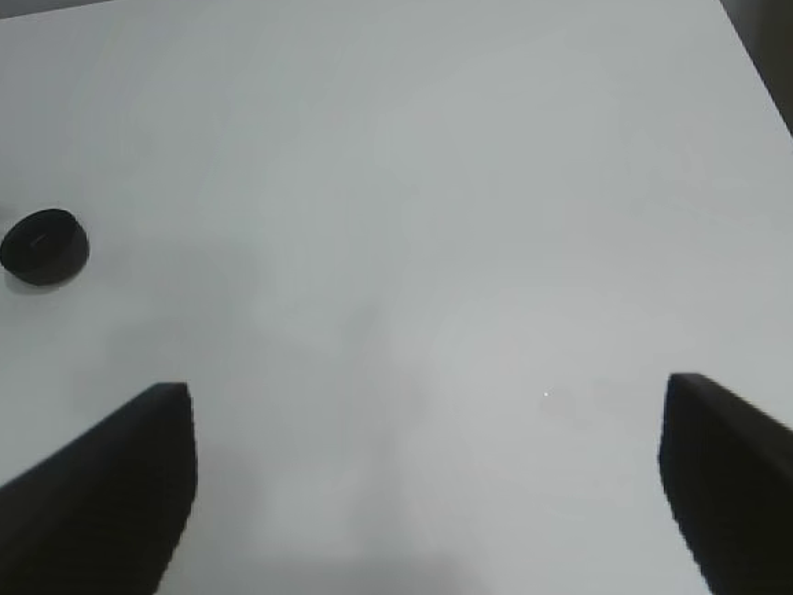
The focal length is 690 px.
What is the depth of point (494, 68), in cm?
55.1
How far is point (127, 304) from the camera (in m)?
0.439
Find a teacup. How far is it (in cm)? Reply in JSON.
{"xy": [44, 248], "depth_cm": 45.6}
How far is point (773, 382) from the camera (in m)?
0.375
